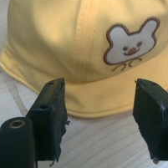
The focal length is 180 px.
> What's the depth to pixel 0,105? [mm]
204 mm
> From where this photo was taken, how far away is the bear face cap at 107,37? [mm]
132 mm
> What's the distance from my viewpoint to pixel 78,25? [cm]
12.9 cm
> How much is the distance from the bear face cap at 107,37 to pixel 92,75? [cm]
4.1 cm
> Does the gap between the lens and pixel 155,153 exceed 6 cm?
yes
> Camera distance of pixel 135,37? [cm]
13.6 cm
